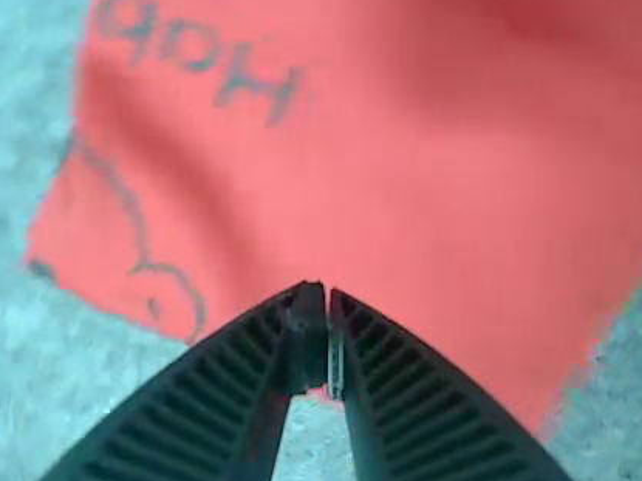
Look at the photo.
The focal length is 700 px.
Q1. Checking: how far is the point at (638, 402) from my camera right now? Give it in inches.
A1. The camera is 8.3 in from the point at (638, 402).

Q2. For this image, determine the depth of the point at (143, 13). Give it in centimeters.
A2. Roughly 17.8 cm from the viewpoint.

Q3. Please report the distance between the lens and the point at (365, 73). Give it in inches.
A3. I'd estimate 7.0 in.

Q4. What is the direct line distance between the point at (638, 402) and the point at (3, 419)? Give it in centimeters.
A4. Best guess: 20.1 cm.

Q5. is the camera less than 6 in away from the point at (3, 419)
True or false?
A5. false

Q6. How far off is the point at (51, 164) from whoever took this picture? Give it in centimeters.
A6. That's 19.8 cm.

